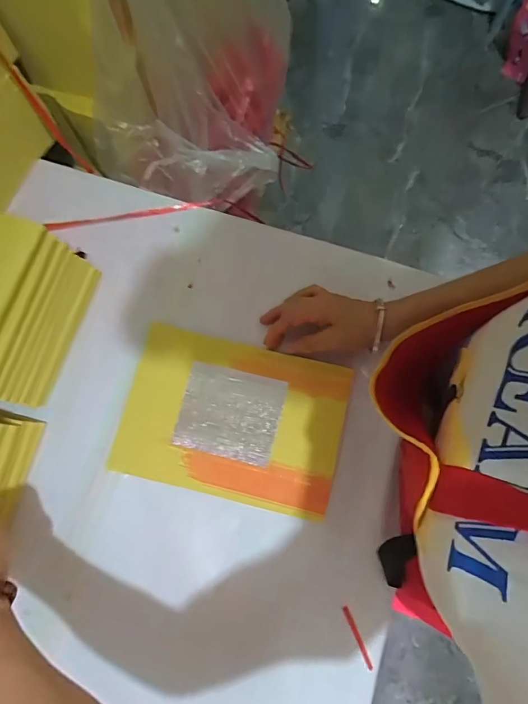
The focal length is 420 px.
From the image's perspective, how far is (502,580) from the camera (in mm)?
176

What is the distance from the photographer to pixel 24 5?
1.354 feet

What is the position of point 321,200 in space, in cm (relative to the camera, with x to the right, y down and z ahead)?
(21.0, -55.2, 153.7)

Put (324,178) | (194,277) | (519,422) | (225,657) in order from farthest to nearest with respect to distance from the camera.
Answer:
(324,178) → (194,277) → (225,657) → (519,422)

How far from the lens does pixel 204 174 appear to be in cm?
50.5

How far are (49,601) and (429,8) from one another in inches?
86.59

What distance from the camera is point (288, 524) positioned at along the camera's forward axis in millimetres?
457

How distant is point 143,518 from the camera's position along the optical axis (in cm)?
46.1

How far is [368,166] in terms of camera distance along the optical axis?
1.560 meters

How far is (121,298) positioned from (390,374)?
1.061 feet

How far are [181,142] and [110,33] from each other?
12.3 cm

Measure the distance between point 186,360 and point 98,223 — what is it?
0.654ft

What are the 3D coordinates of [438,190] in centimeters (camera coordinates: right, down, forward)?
(63.8, -59.3, 154.3)

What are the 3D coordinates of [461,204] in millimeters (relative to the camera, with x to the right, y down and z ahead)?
(730, -546, 1554)

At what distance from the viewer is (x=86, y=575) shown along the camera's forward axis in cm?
41.8

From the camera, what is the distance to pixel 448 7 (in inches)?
67.38

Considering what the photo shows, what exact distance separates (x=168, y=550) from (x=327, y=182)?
1.388m

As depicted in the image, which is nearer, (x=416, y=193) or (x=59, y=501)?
(x=59, y=501)

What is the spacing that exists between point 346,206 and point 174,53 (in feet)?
3.823

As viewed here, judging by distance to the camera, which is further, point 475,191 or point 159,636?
point 475,191

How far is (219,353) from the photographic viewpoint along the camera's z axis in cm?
46.4

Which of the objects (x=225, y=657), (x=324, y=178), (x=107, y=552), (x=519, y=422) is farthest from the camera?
(x=324, y=178)

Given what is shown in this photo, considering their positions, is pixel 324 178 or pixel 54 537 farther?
pixel 324 178
